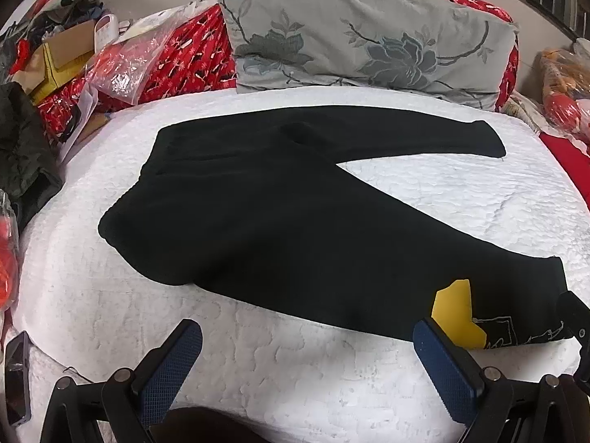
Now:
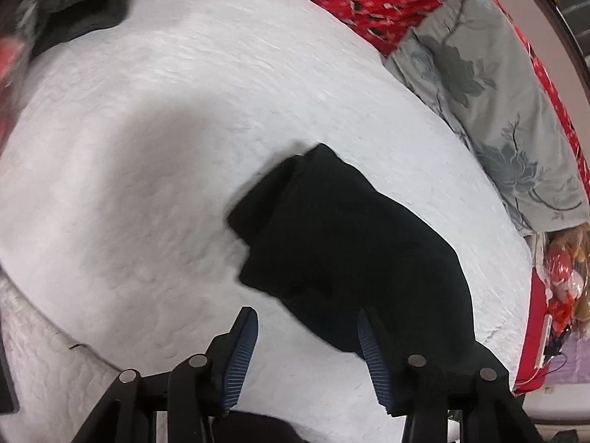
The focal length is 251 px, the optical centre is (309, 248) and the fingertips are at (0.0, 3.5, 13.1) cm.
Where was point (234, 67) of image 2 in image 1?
[114, 170]
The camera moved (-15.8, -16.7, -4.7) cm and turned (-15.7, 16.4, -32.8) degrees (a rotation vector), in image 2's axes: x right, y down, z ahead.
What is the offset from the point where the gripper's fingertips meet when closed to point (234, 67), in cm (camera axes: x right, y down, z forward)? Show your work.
Same point in image 1: (114, 170)
Lens distortion: too large to triangulate
Depth ≈ 19.5 cm
Right of the camera ≈ -7.5 cm
Down from the camera ≈ -18.1 cm
Offset = (right, down, depth) − fingertips = (-7.5, -18.1, 19.5) − (0.0, 3.5, 13.1) = (-7.5, -21.6, 6.4) cm
Is that point where the fingertips would close? no
